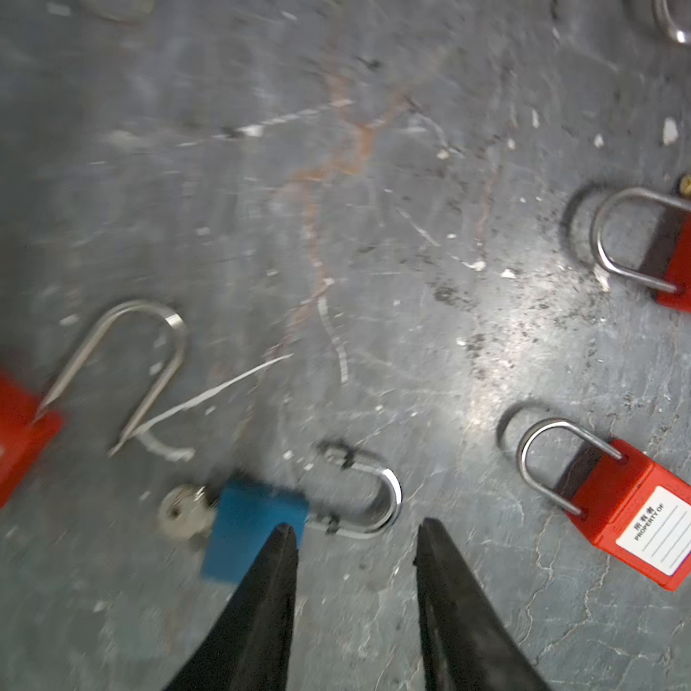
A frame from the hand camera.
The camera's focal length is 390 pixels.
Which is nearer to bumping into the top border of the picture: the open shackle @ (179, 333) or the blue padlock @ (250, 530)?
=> the open shackle
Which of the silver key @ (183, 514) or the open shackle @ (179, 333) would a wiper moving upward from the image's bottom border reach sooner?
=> the silver key
